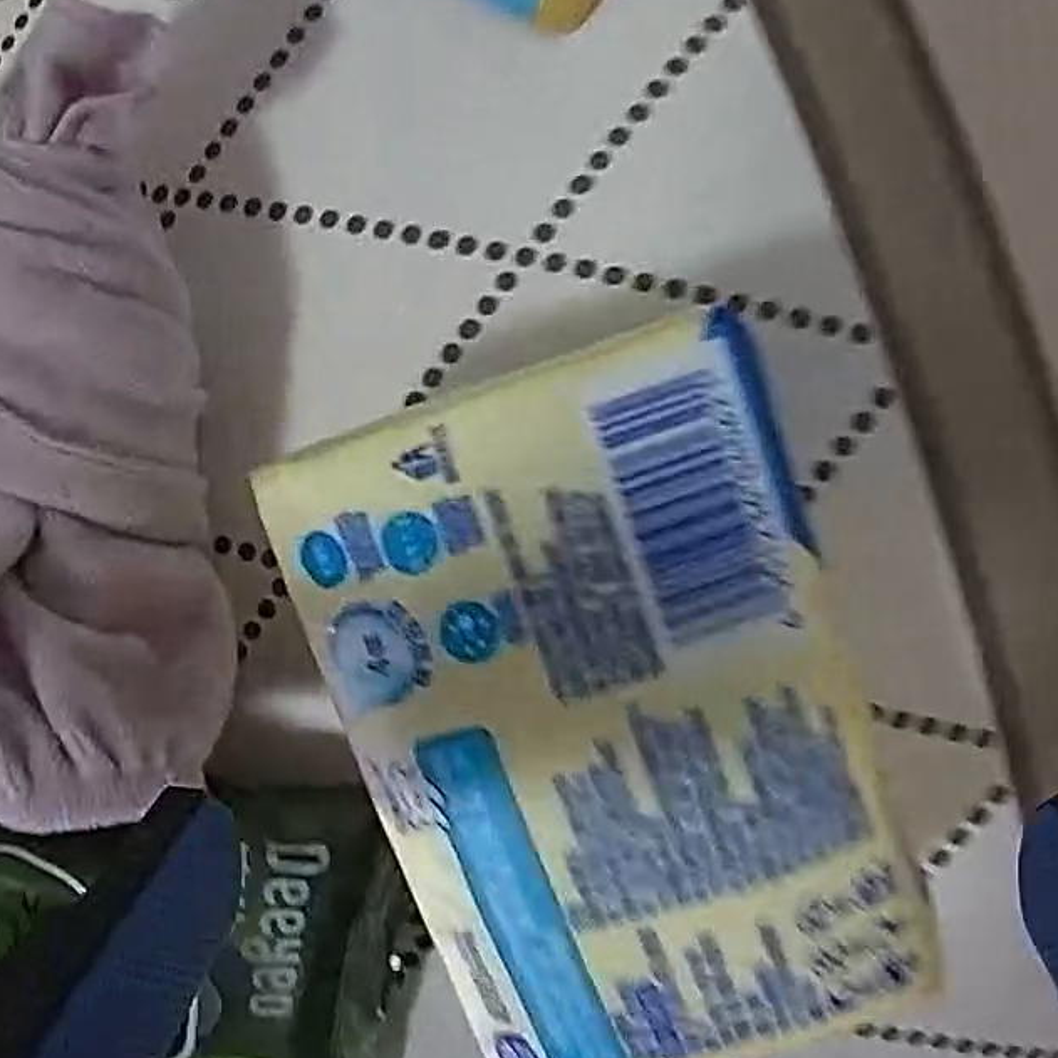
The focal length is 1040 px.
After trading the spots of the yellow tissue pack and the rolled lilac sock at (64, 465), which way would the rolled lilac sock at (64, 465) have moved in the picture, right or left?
right
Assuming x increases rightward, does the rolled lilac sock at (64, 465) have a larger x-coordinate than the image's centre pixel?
no
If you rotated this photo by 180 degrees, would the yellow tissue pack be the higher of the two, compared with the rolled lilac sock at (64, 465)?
yes
